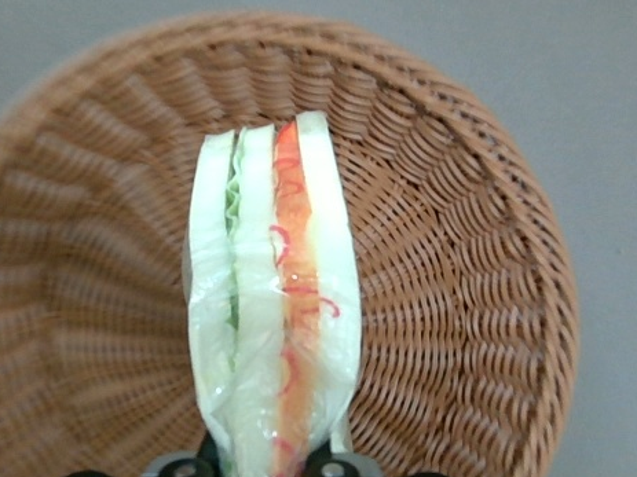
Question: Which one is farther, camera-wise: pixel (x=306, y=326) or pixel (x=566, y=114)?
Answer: Of pixel (x=306, y=326) and pixel (x=566, y=114), the more remote from the camera is pixel (x=566, y=114).

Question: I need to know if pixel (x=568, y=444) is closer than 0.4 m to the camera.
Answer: yep

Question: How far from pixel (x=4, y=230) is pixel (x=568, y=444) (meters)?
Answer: The distance separating pixel (x=568, y=444) and pixel (x=4, y=230) is roughly 0.32 m.

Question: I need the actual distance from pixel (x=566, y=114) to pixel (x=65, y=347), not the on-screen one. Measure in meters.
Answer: The actual distance between pixel (x=566, y=114) and pixel (x=65, y=347) is close to 0.30 m.

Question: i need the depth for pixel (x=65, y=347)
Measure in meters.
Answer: Pixel (x=65, y=347) lies at roughly 0.27 m from the camera.

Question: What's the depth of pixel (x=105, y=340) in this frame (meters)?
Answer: The distance between the camera and pixel (x=105, y=340) comes out to 0.27 m.

